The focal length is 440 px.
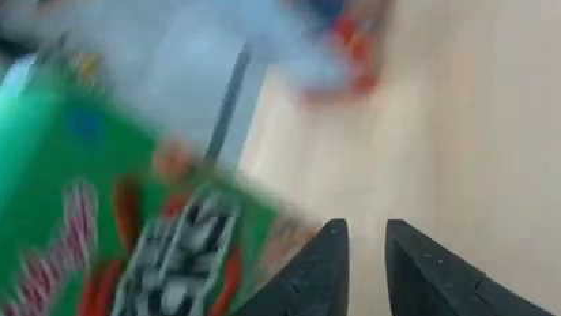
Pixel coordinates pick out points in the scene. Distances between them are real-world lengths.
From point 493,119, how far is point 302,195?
8.9cm

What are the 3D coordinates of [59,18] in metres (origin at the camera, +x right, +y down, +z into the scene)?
(-1.632, -1.039, 3.453)

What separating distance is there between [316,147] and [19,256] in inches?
5.51

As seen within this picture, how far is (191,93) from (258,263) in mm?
2008

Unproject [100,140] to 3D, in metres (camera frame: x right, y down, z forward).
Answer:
(-0.040, -0.004, 0.104)

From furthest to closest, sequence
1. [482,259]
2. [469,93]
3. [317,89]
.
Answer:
[317,89] → [469,93] → [482,259]

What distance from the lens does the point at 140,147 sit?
11.2 centimetres

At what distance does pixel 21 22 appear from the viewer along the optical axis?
3903 millimetres

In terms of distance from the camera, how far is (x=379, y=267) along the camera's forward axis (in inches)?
6.59

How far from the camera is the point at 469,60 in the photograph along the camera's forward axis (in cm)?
18.3

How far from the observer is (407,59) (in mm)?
202

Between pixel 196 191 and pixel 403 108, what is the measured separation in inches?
4.23

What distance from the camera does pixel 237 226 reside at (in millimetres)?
137

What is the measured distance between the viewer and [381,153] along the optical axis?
0.619 feet

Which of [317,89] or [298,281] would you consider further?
[317,89]

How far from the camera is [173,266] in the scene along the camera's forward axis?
12.0 centimetres

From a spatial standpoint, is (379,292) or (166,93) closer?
(379,292)
